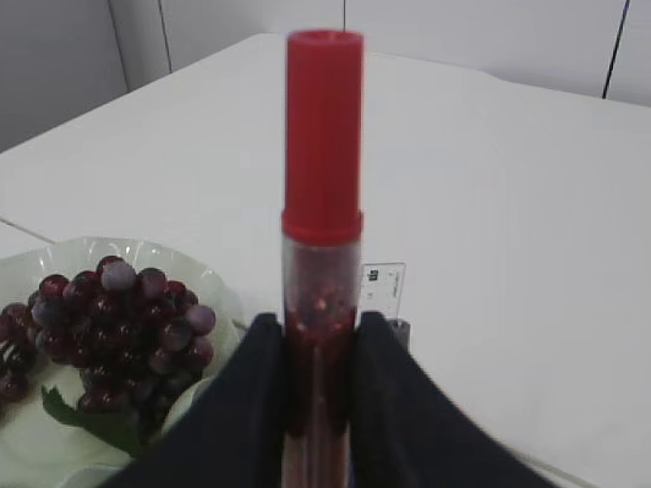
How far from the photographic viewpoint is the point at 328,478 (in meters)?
0.120

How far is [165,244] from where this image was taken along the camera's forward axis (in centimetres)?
55.1

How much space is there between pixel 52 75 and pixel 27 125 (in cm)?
10.8

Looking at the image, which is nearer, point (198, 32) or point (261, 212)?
point (261, 212)

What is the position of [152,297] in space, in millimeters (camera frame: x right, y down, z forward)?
(-100, 31, 349)

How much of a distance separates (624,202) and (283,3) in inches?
25.44

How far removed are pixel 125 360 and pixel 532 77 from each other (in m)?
0.694

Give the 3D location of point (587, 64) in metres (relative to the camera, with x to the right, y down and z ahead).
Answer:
(0.344, -0.236, 0.781)

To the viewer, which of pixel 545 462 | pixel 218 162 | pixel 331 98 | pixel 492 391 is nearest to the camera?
pixel 331 98

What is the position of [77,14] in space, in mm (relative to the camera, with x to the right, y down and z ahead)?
(-486, -452, 1157)

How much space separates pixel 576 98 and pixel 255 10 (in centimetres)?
55.5

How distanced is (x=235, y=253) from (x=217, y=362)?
174mm

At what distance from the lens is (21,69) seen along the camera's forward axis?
3.595 ft

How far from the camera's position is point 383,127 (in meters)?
0.726

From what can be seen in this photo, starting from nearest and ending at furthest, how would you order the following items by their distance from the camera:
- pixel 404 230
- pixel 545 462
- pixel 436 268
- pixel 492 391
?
pixel 545 462
pixel 492 391
pixel 436 268
pixel 404 230

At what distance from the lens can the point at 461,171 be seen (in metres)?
0.637

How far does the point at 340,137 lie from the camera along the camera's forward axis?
8.9 cm

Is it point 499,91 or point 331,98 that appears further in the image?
point 499,91

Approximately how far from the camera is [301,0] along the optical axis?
3.145 ft

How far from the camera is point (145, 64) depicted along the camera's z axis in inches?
49.67

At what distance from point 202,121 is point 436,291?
41.0 centimetres

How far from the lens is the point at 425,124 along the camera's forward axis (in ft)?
2.391
